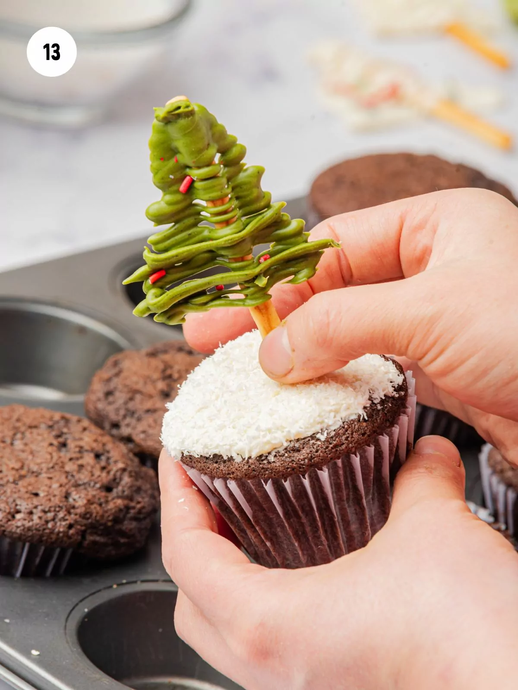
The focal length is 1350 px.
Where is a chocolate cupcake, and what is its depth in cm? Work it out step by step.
Position in the image: (292, 451)
Opposite edges: (164, 418), (390, 474)
Apparent size = √((390 - 164)² + (474 - 418)²) = 233 px
True size ≈ 6.4 cm
Distance from the camera = focal length × true size / apparent size = 1350 × 6.4 / 233 = 37.1 cm
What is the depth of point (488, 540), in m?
0.332
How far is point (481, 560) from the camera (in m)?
0.326
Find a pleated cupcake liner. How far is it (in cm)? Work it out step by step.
Position in the image: (315, 501)
Opposite edges: (236, 534), (412, 443)
Apparent size = √((412 - 236)² + (534 - 443)²) = 198 px
True size ≈ 5.6 cm
Distance from the camera = focal length × true size / apparent size = 1350 × 5.6 / 198 = 38.2 cm
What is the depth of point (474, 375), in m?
0.350
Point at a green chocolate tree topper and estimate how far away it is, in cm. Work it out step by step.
Position in the image: (213, 224)
Opposite edges: (174, 100), (263, 334)
Apparent size = √((263 - 174)² + (334 - 100)²) = 250 px
True size ≈ 6.6 cm
Distance from the camera = focal length × true size / apparent size = 1350 × 6.6 / 250 = 35.6 cm
